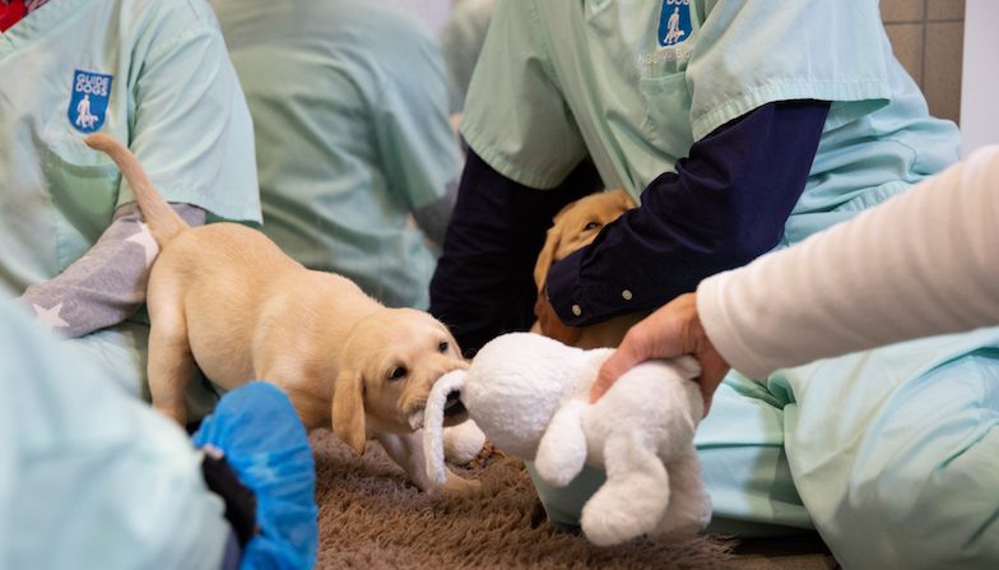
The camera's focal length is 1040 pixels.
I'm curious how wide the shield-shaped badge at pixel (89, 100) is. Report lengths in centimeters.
It's about 4.8cm across.
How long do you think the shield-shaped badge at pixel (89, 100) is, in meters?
That's around 0.079m.
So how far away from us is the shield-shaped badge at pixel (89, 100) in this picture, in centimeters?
Depth: 139.7cm.
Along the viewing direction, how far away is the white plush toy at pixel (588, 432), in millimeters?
The camera is 847mm from the white plush toy at pixel (588, 432).
